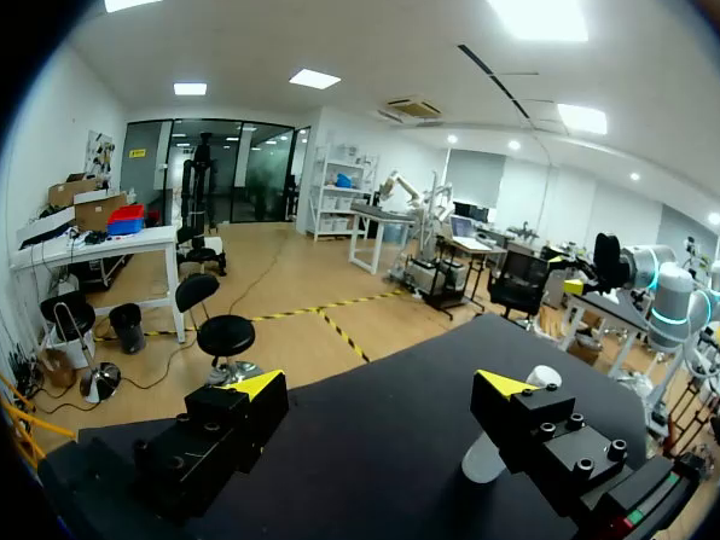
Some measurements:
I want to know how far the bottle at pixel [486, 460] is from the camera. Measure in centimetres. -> 21.2 cm
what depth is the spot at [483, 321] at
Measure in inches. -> 26.4 in
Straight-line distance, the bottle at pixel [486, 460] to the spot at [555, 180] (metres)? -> 3.683 m
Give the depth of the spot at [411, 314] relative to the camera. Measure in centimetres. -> 219.1 cm
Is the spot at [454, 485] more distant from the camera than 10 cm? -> yep
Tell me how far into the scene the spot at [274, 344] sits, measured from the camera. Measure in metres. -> 1.595 m
